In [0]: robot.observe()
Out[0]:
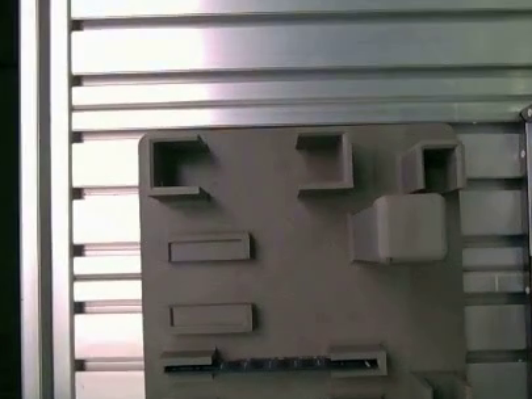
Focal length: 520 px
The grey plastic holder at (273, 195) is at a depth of 35.5 cm.
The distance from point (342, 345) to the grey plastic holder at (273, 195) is 11.2 cm.
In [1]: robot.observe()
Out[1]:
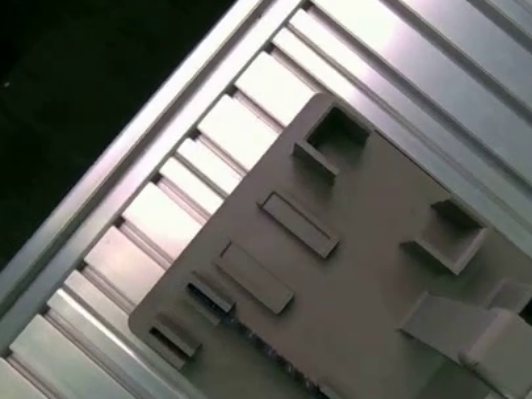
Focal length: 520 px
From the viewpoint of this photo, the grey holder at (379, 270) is 34.4 cm away.
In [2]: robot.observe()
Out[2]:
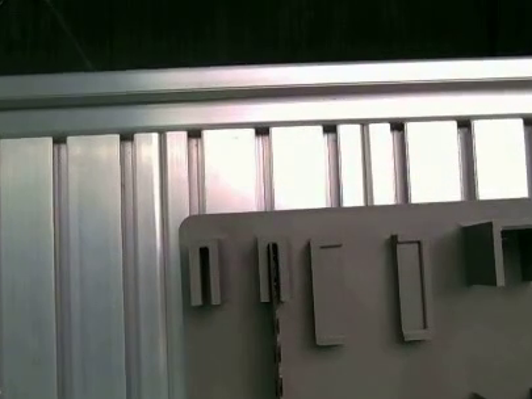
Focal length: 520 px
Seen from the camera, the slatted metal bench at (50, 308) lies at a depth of 29.5 cm.
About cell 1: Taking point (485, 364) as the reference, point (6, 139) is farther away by 97.2 cm.
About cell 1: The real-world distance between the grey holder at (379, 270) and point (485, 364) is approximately 14.3 cm.
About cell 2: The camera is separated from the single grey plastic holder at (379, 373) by 28.5 cm.
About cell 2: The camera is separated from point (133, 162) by 30.6 cm.
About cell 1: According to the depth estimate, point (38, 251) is 35.6 cm from the camera.
